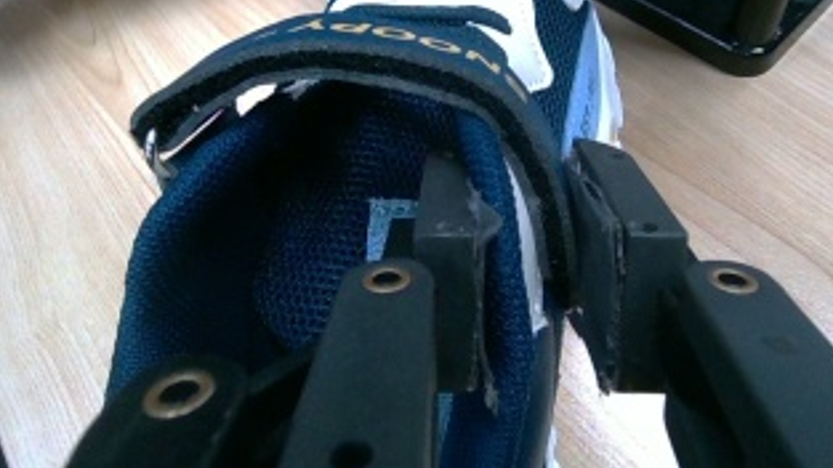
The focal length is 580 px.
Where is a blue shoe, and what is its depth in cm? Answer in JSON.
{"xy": [451, 57], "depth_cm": 9.1}
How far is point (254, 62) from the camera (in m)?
0.093
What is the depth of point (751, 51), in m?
0.220
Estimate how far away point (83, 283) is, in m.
0.227
